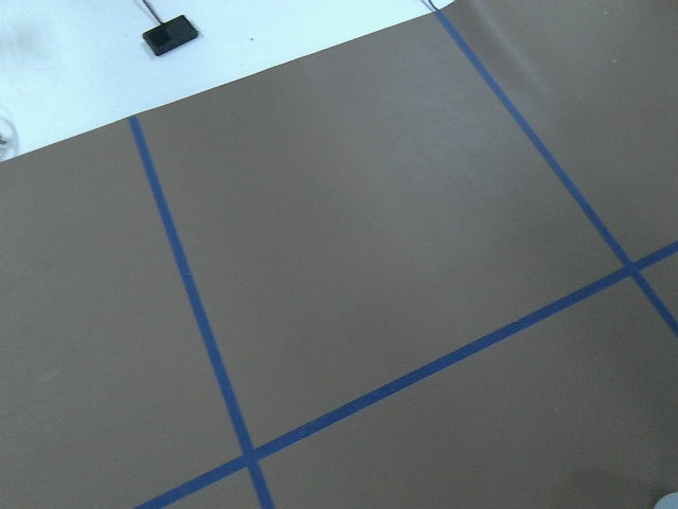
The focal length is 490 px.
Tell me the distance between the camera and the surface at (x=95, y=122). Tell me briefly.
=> Roughly 560 millimetres from the viewpoint.
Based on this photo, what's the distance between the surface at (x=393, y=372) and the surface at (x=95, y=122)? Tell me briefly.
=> Straight line: 432 millimetres.
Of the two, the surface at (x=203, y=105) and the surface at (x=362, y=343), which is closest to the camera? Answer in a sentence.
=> The closer one is the surface at (x=362, y=343).
